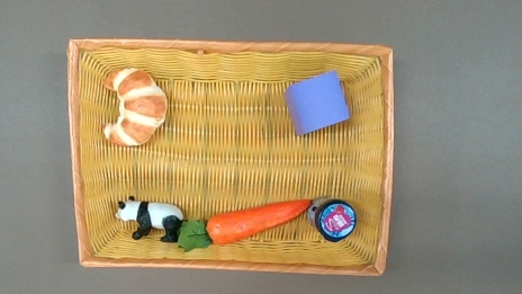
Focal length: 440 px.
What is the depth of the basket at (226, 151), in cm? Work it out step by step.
True size ≈ 39.6 cm
Edges: (72, 153), (392, 159)
Size in pixels = √((392 - 72)² + (159 - 153)²) = 320 px
Depth = focal length · true size / size in pixels = 440 · 39.6 / 320 = 54.5 cm
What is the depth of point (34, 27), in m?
0.587
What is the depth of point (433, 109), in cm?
59.1
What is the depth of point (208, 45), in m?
0.526
